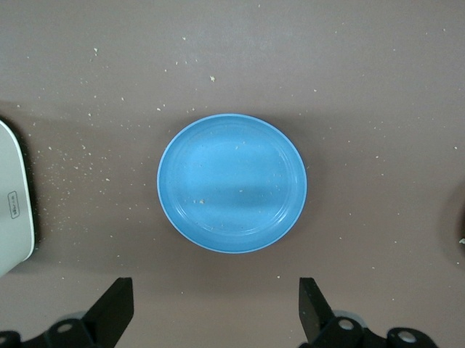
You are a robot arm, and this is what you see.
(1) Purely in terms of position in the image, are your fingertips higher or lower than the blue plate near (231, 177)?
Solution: lower
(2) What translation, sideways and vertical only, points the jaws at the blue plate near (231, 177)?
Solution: 5 mm right; 41 mm up
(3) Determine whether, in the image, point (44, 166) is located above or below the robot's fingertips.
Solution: above
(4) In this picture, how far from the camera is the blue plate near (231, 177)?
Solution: about 389 mm
